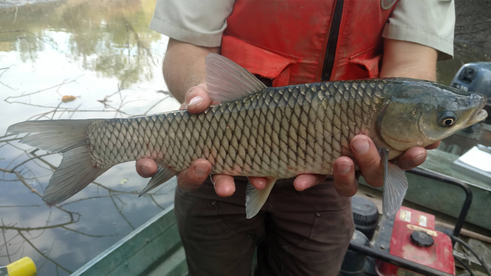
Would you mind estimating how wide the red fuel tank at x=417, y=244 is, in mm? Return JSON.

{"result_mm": 200}

